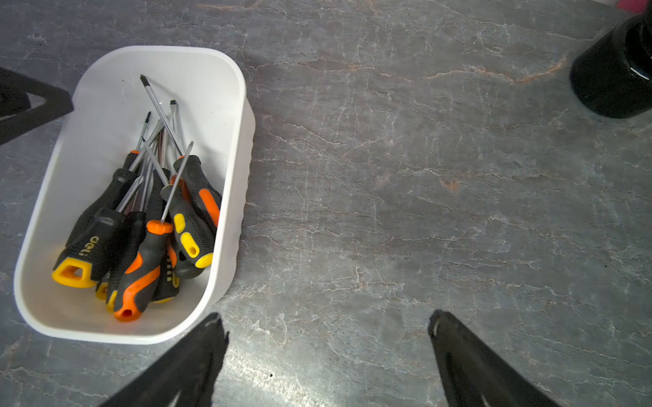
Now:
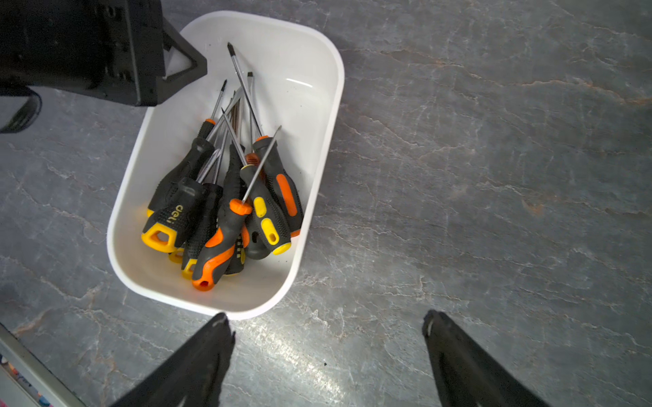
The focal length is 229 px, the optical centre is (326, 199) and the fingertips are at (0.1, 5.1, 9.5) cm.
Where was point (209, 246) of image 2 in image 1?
[128, 272]
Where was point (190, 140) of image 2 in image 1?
[112, 173]
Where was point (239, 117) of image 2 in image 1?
[164, 144]
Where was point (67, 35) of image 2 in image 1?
out of view
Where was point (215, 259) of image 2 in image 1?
[135, 284]
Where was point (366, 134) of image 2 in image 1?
[292, 140]
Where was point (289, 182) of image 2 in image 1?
[214, 195]
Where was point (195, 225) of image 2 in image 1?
[117, 255]
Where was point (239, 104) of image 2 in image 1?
[164, 131]
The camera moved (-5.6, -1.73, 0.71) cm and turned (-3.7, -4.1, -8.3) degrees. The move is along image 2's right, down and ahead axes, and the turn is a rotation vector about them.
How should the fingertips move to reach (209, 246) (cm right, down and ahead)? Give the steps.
In image 1: (128, 272)
Lens distortion: small
Corrected for the turn = (128, 272) rotated by (3.7, 4.1, 8.3) degrees = (151, 226)
Shift in x = 151 - 209 = -58 px
Pixels from centre = 151 - 326 = -175 px
Depth = (focal length * move right - pixels from centre * move ahead) / shift = (229 * (-5.6) - (-175) * 0.71) / (-58) = (-1282.4 - (-124.25)) / (-58) = -1158.15 / (-58) = 20.0 cm
Right of the camera: about -10.2 cm
Down from the camera: about 3.9 cm
From the fingertips = (right, down, depth) - fingertips = (-10.2, 3.9, 20.0) - (0.1, 5.1, 9.5) = (-10.3, -1.2, 10.5) cm
Is that point where the fingertips would close? no
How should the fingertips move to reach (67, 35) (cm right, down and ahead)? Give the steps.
In image 1: out of view, so can't triangulate
Estimated depth: about 11.7 cm
Right of the camera: about -13.3 cm
Down from the camera: about -7.8 cm
From the fingertips = (right, down, depth) - fingertips = (-13.3, -7.8, 11.7) - (0.1, 5.1, 9.5) = (-13.4, -12.9, 2.2) cm
Is that point where the fingertips would close? no
